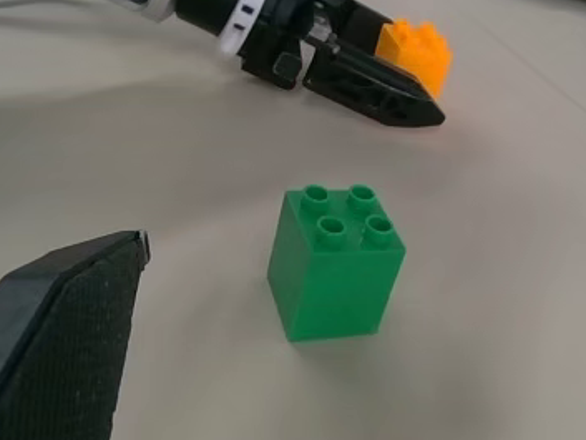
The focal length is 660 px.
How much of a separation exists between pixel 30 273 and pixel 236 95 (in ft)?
0.870

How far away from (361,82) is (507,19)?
0.278 metres

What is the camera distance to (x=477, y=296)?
24.7 cm

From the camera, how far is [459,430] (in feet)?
0.649

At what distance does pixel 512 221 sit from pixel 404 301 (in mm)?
84

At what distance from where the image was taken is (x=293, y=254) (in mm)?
211

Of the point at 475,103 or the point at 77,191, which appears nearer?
the point at 77,191

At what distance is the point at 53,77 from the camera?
316 mm

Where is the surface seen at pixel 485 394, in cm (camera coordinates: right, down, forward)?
(6.2, 5.6, 21.1)

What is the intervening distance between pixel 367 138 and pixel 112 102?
0.122 metres

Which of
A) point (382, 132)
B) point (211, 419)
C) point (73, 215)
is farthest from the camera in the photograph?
point (382, 132)

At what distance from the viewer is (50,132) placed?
0.281 meters

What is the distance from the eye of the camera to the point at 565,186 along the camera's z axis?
0.326 metres

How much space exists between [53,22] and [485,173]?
243mm

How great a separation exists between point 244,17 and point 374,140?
86 millimetres

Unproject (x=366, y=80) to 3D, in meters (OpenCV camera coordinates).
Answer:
(0.036, -0.068, 0.316)

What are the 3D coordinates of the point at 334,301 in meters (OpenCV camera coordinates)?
(0.014, 0.026, 0.210)

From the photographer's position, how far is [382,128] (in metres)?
0.338

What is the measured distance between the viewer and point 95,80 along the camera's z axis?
1.053ft

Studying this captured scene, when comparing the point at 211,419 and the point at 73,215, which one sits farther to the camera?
the point at 73,215

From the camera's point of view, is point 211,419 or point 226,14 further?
point 226,14

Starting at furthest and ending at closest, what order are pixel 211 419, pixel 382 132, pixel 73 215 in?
pixel 382 132
pixel 73 215
pixel 211 419

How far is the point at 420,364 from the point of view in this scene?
8.52 inches
